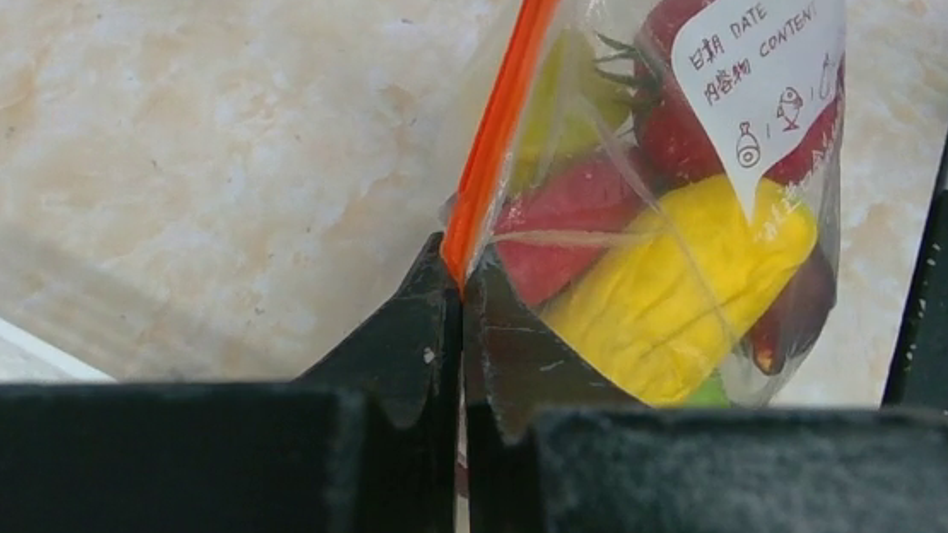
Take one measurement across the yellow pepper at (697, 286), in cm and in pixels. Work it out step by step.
True span ≈ 4.8 cm
Edge pixels: (633, 222), (743, 332)
Span in the image = √((743 - 633)² + (332 - 222)²) = 156 px
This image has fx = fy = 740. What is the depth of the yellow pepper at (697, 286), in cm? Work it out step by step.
Depth = focal length × true span / span in the image = 740 × 4.8 / 156 = 22.8 cm
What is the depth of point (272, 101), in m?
0.404
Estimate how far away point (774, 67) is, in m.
0.209
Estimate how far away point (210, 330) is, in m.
0.333
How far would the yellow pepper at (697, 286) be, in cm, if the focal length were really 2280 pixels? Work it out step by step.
Depth = focal length × true span / span in the image = 2280 × 4.8 / 156 = 70.2 cm
